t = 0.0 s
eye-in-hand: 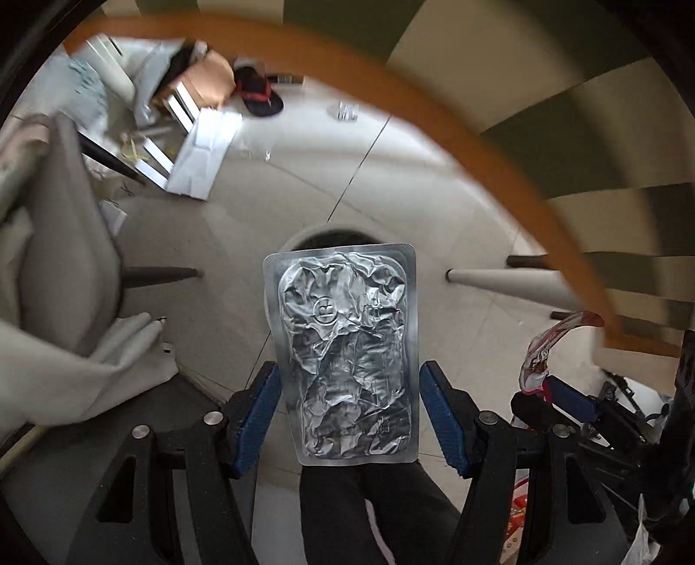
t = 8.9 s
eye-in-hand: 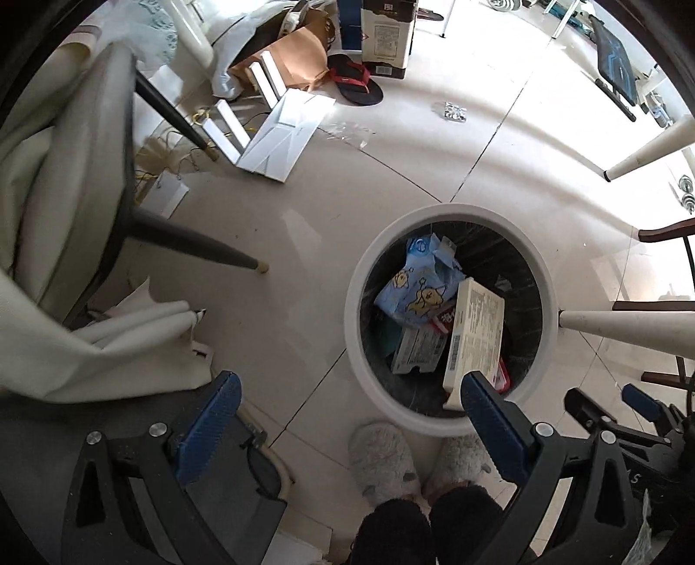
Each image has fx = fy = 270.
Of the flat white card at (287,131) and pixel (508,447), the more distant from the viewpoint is the flat white card at (287,131).
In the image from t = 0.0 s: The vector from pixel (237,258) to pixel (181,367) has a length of 33 cm.
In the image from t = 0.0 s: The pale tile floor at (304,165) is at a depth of 61 cm.
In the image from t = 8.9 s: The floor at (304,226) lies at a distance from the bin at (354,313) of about 32 cm.
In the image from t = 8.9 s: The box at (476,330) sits 25 cm from the camera.
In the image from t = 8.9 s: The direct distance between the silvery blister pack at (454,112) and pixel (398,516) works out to 85 cm.
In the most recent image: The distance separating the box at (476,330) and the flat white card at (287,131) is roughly 53 cm.
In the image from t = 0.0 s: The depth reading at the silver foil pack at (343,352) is 11 cm.
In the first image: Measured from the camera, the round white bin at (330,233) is 41 cm away.
